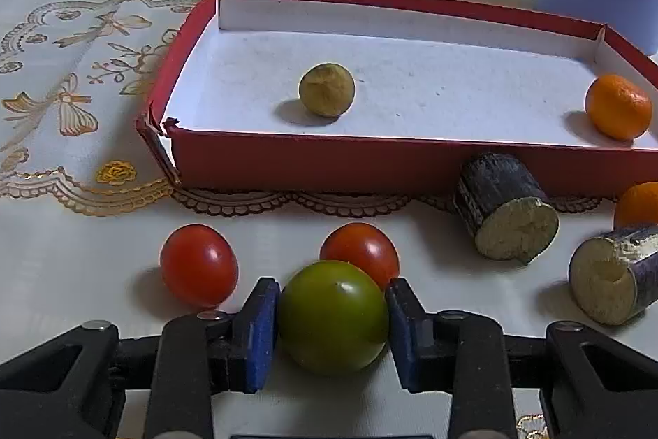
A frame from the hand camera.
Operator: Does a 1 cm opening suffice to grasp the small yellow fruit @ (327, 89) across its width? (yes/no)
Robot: no
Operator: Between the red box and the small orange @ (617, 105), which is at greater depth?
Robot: the red box
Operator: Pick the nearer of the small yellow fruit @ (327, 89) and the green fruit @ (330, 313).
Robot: the green fruit
